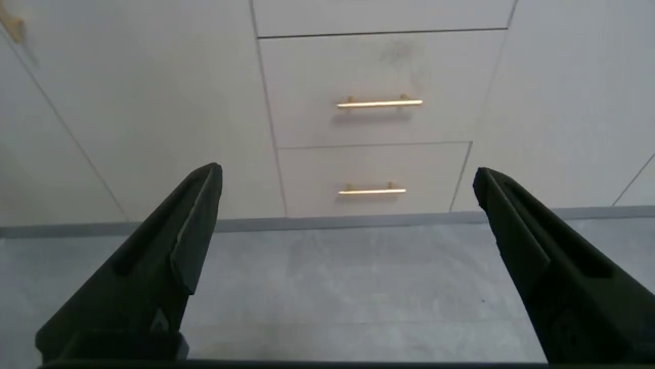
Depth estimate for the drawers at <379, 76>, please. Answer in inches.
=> 22.4 in
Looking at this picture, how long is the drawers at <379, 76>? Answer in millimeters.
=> 386 mm
